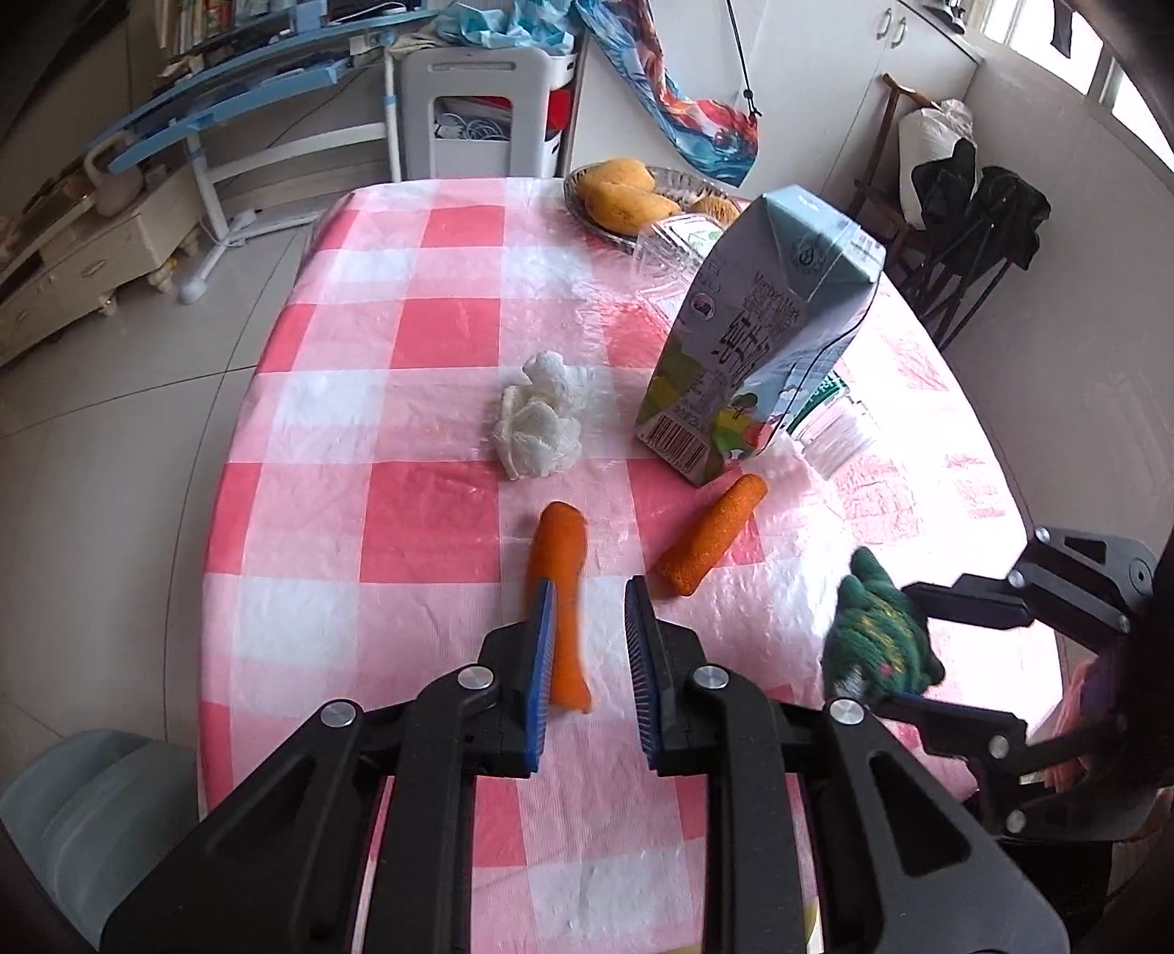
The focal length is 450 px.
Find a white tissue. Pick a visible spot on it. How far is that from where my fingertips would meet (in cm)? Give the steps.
Where the fingertips would meet: at (583, 595), depth ≈ 13.1 cm
White tissue: at (536, 435), depth ≈ 18.3 cm
Forward = object depth − fingertip depth = 18.3 − 13.1 = 5.2 cm
Right of the fingertips ≈ -2.0 cm
Down from the fingertips ≈ -5.2 cm
Distance = √(forward² + right² + down²) = √(5.2² + (-2.0)² + (-5.2)²) = 7.6 cm
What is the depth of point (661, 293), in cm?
26.0
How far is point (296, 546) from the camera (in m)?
0.15
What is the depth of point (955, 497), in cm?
21.6
